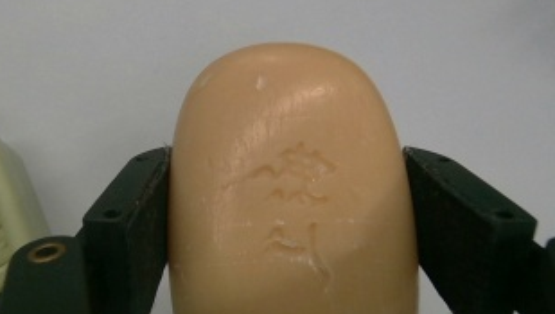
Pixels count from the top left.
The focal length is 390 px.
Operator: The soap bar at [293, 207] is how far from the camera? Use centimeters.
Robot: Approx. 7.6 centimeters
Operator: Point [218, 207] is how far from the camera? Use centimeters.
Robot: Approx. 7.6 centimeters
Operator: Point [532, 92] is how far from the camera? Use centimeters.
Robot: Approx. 25.8 centimeters
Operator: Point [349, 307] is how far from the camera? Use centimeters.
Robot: Approx. 7.4 centimeters
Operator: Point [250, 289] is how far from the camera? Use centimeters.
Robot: Approx. 7.2 centimeters
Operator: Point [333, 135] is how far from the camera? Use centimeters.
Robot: Approx. 8.2 centimeters
